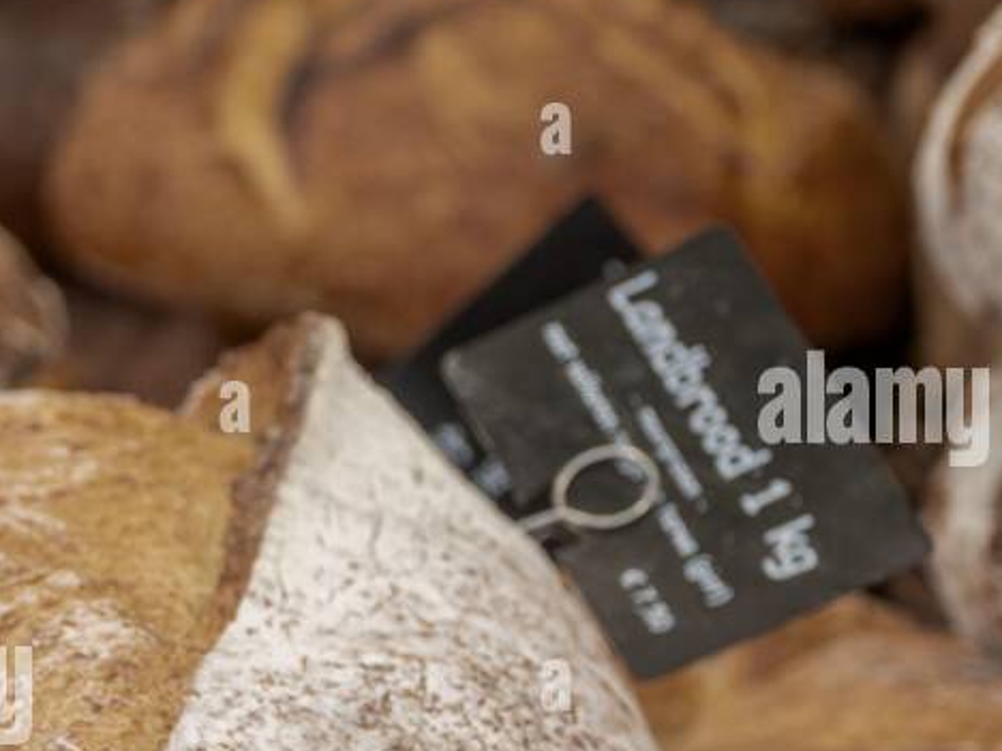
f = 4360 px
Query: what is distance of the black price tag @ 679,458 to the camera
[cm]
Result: approximately 102.2 cm
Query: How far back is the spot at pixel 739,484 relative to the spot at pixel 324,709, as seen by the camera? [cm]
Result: approximately 16.5 cm
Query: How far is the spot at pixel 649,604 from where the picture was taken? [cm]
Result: approximately 101.2 cm
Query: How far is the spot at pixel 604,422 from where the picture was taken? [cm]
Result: approximately 102.7 cm
